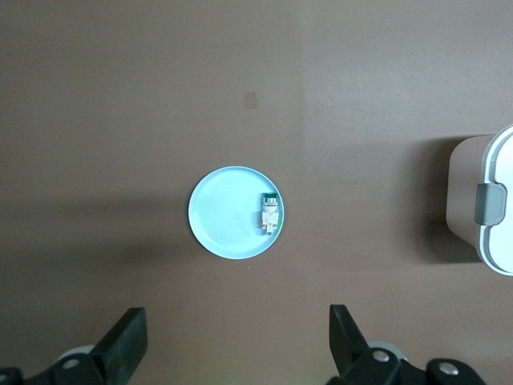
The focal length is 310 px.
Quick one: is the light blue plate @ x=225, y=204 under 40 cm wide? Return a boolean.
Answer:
True
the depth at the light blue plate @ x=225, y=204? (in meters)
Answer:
0.613
